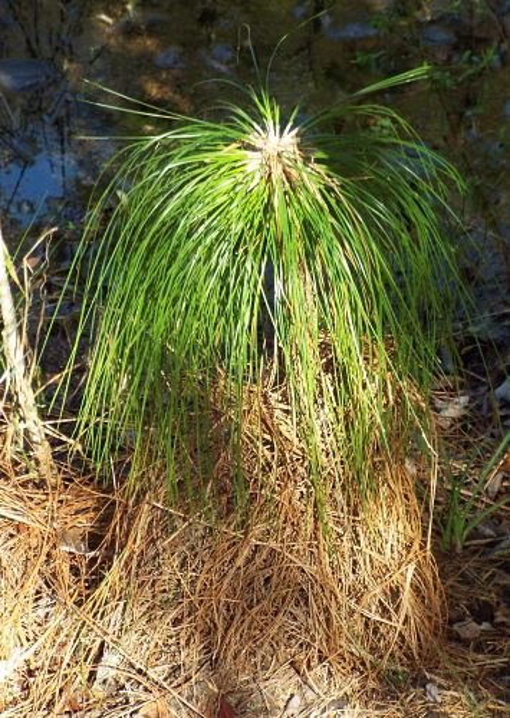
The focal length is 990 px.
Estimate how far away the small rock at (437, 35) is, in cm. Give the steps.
Edges: (422, 37), (456, 37)
Real size: about 18.8 cm
Apparent size = 456 - 422 = 34 px
Distance from the camera = focal length * real size / apparent size = 990 * 18.8 / 34 = 547.4 cm
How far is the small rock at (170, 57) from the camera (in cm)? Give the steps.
Edges: (154, 58), (183, 58)
Real size: about 16.4 cm
Apparent size = 183 - 154 = 29 px
Distance from the camera = focal length * real size / apparent size = 990 * 16.4 / 29 = 559.9 cm
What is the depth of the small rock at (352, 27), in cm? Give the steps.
Edges: (321, 24), (376, 32)
Real size: about 32.0 cm
Apparent size = sqrt((376 - 321)^2 + (32 - 24)^2) = 56 px
Distance from the camera = focal length * real size / apparent size = 990 * 32.0 / 56 = 565.7 cm
